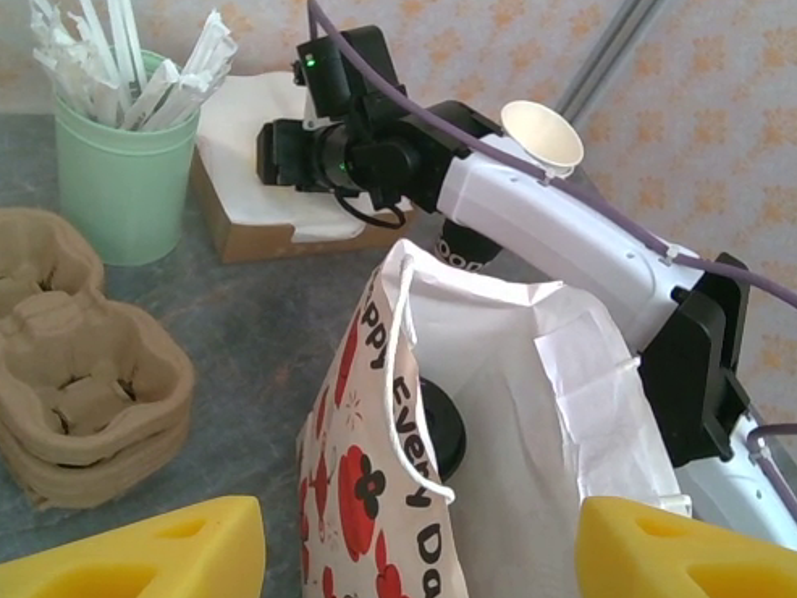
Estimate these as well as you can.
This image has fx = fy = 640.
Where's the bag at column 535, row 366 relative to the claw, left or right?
right
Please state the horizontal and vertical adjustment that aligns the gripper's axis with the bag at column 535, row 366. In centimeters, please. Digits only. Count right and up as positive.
(7.2, -14.2)
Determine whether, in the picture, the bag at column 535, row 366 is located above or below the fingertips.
above
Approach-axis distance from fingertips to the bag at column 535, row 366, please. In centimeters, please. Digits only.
26.6
